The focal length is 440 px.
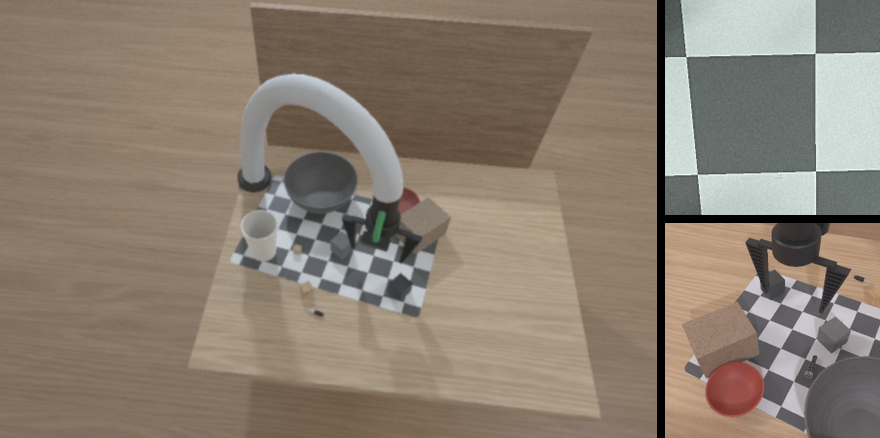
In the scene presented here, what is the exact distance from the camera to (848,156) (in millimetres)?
179

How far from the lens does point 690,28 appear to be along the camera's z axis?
166mm

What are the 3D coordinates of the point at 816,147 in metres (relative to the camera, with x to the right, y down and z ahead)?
(0.018, 0.017, 0.179)

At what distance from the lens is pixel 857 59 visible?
168 millimetres

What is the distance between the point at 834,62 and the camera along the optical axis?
0.169 meters

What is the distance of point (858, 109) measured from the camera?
174 mm

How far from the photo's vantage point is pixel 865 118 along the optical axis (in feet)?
0.573

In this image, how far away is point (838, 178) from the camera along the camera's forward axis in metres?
0.182

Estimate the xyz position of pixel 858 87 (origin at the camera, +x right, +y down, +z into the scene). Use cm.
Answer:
(3.4, -0.8, 17.1)

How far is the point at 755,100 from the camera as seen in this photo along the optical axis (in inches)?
6.83

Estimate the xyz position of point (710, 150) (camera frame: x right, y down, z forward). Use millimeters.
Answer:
(-26, 18, 180)

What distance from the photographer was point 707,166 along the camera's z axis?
0.182 m
